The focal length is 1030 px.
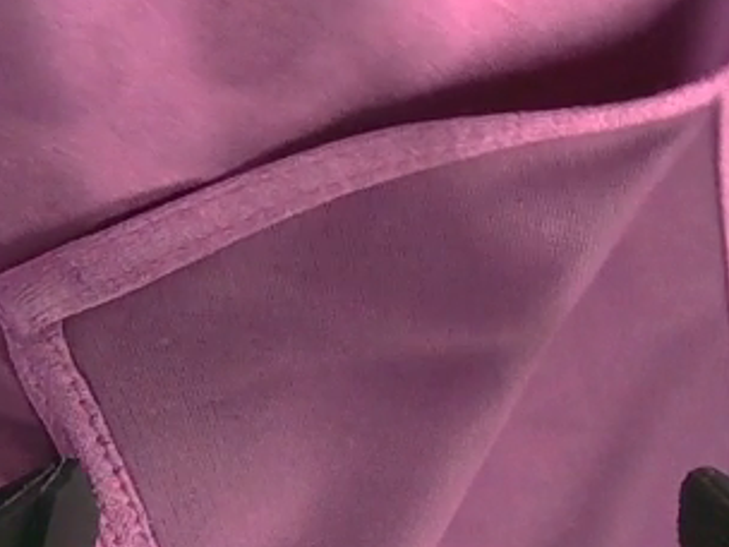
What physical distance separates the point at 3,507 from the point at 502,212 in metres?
0.081

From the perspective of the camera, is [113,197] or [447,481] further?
[447,481]

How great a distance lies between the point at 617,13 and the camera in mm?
157

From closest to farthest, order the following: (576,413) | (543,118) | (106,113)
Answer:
1. (106,113)
2. (543,118)
3. (576,413)

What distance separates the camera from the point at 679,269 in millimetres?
178

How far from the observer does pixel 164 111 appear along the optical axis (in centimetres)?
13.5

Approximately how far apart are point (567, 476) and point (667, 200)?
53 mm

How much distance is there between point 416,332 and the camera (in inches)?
6.23

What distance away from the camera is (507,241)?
0.157 metres

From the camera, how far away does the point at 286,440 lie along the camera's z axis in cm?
15.9

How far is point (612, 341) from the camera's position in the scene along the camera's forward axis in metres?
0.178

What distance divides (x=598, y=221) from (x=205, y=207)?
0.063 m

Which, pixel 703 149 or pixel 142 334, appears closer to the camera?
pixel 142 334

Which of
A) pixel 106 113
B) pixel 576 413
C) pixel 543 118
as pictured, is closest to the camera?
pixel 106 113

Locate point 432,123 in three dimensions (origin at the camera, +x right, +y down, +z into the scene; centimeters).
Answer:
(1.0, -2.1, 14.9)

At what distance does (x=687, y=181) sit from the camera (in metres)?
0.171

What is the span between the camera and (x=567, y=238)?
16.2cm

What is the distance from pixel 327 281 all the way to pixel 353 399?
0.020m

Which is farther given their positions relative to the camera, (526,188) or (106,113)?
(526,188)

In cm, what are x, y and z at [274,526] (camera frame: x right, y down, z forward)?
(-1.4, 4.0, 16.3)

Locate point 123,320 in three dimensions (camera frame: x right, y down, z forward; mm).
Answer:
(-33, 7, 144)

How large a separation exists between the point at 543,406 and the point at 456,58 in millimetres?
62
